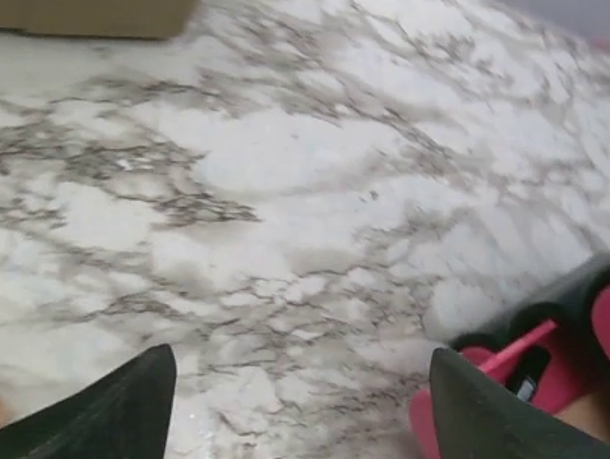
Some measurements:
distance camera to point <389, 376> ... 15.6in
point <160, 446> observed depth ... 5.3in
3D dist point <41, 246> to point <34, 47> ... 5.4in
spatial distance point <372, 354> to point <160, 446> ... 10.9in
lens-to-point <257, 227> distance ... 15.8in
